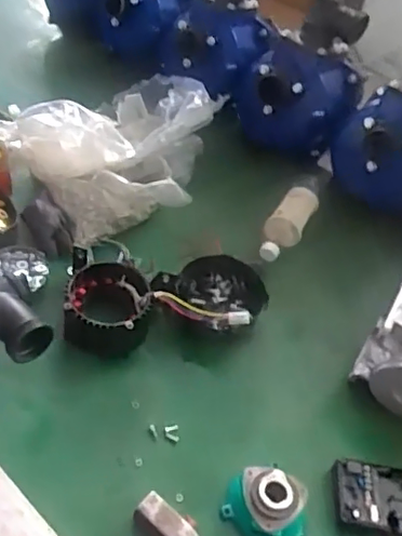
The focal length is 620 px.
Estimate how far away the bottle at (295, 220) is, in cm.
114.1
